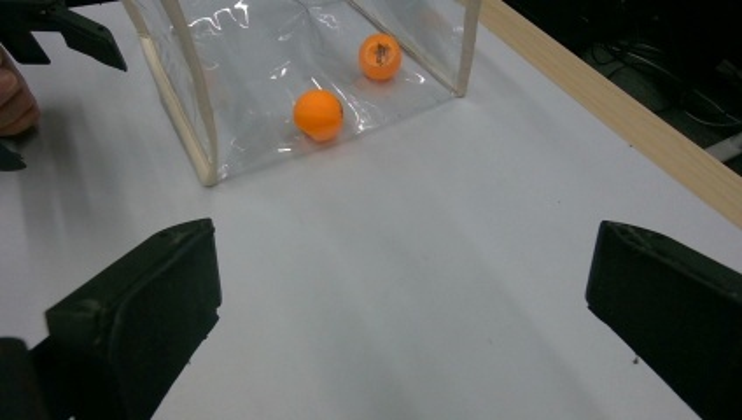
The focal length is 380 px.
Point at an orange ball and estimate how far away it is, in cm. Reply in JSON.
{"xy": [317, 109], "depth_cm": 29.2}
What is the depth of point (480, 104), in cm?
35.8
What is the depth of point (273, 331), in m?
0.227
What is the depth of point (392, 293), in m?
0.247
